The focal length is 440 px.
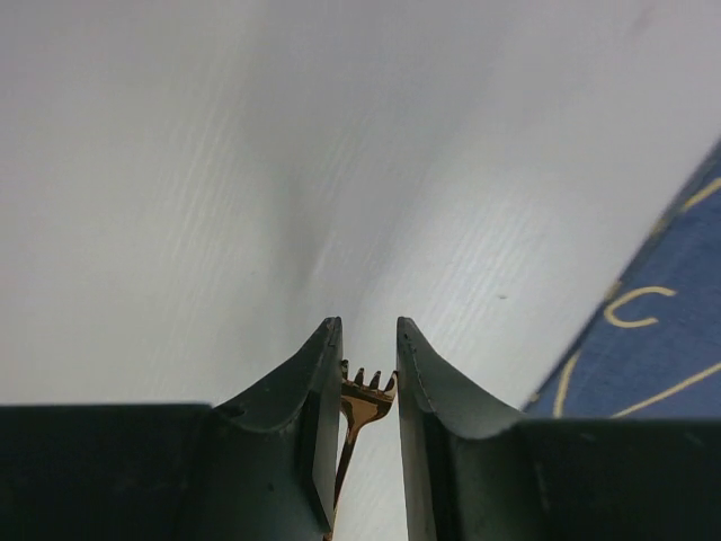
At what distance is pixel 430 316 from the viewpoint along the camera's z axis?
245 millimetres

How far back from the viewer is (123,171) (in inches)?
8.10

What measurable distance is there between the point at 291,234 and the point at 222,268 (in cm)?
4.1

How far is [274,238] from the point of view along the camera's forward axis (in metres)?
0.222

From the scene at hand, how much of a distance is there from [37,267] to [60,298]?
1.9 centimetres

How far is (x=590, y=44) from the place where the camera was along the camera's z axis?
0.645 ft

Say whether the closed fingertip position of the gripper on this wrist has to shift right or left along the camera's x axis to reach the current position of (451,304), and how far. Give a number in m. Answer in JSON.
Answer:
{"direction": "right", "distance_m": 0.046}

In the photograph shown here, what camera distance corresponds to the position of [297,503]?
0.070 meters

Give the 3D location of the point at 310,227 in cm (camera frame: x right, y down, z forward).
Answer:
(-2.8, -2.2, 22.1)

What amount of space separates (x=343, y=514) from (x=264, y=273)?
187 mm

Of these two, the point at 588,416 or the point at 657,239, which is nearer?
the point at 588,416

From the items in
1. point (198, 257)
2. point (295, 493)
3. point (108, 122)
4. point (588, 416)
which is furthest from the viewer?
point (198, 257)

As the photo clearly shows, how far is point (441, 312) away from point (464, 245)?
4.1 centimetres

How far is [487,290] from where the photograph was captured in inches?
9.49

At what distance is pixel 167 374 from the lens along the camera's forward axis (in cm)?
25.0

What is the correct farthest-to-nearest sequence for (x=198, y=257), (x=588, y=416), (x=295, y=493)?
(x=198, y=257) > (x=295, y=493) > (x=588, y=416)

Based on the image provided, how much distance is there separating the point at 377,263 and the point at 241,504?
18.3cm

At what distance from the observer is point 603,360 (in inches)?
10.37

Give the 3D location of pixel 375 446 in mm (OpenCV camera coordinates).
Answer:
(6, 112, 281)

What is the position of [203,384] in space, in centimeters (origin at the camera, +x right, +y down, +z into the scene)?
(-9.5, 6.6, 25.4)

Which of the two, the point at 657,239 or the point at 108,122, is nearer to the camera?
the point at 108,122

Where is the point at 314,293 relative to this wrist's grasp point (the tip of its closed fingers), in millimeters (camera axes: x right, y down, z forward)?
(-28, -7, 86)

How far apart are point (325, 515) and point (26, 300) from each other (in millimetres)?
214

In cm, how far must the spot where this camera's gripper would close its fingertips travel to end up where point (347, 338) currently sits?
10.1

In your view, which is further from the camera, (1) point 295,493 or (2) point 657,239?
(2) point 657,239

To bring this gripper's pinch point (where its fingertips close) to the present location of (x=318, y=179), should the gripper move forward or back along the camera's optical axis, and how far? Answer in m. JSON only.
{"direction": "forward", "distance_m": 0.062}

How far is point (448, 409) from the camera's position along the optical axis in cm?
7.4
